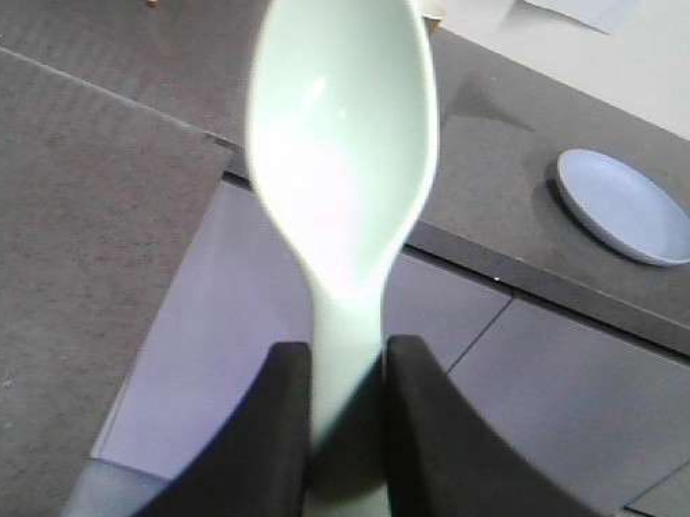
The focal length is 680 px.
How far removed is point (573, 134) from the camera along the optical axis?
3.740ft

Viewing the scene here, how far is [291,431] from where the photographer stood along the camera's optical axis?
8.8cm

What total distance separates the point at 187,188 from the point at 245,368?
39.8 cm

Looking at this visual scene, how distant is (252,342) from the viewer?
0.95 metres

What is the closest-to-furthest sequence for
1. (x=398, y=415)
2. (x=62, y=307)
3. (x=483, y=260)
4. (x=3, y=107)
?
(x=398, y=415) → (x=62, y=307) → (x=3, y=107) → (x=483, y=260)

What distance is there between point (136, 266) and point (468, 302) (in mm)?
438

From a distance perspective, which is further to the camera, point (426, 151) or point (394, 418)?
point (426, 151)

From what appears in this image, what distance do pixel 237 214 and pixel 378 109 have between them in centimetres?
67.0

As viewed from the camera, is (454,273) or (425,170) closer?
(425,170)

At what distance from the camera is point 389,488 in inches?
4.52

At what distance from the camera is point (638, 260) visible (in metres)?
0.91

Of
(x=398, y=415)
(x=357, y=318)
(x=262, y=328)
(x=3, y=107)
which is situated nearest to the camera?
(x=398, y=415)

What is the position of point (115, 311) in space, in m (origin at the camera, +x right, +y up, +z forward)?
(-0.176, -0.041, 0.532)

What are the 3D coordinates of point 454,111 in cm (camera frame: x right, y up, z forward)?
(16.3, 22.0, 101.3)

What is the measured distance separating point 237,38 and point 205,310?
36.7 centimetres

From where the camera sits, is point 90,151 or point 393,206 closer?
point 393,206

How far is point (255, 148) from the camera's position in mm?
147

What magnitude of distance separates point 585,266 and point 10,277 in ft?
2.06

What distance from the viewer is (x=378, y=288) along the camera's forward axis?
0.13 meters

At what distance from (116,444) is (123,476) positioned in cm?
18.2

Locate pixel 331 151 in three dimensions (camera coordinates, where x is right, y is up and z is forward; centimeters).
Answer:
(-0.3, 2.4, 15.2)

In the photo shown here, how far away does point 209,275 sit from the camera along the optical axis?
2.882 feet

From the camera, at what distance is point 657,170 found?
118.0 cm
